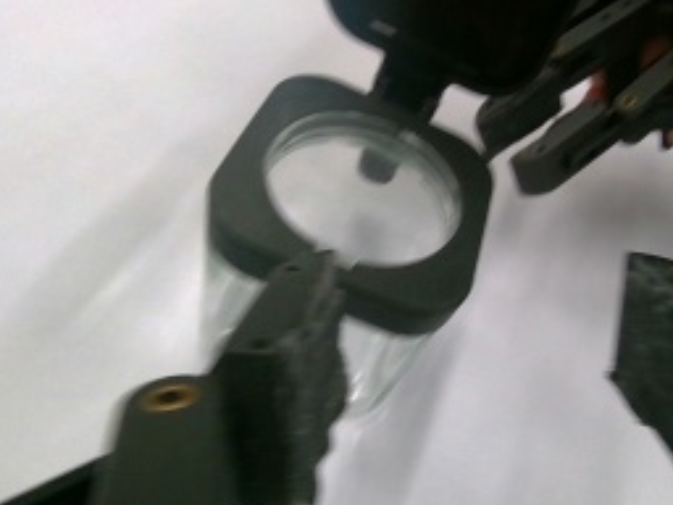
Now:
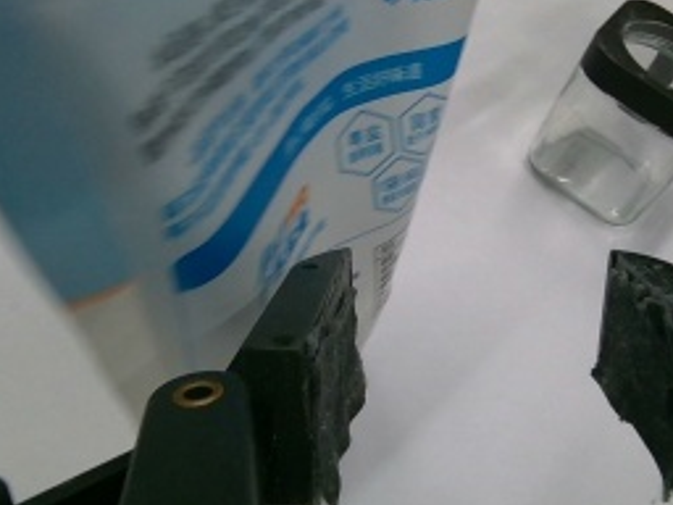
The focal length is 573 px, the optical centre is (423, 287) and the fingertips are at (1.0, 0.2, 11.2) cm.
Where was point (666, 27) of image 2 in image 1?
[357, 118]
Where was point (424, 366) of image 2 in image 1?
out of view
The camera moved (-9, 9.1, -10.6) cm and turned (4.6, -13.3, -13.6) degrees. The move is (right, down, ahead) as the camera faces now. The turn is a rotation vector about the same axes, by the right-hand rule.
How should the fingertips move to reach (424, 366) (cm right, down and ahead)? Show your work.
Same point in image 1: out of view, so can't triangulate
Depth ≈ 23.8 cm
Right of the camera = (x - centre x) × depth / focal length = (424 - 423) × 23.8 / 573 = 0.0 cm
Down from the camera = (y - centre y) × depth / focal length = (366 - 287) × 23.8 / 573 = 3.3 cm
From the fingertips = (right, down, depth) - fingertips = (0.0, 3.3, 23.8) - (1.0, 0.2, 11.2) = (-1.0, 3.1, 12.6) cm
Is that point where the fingertips would close? no
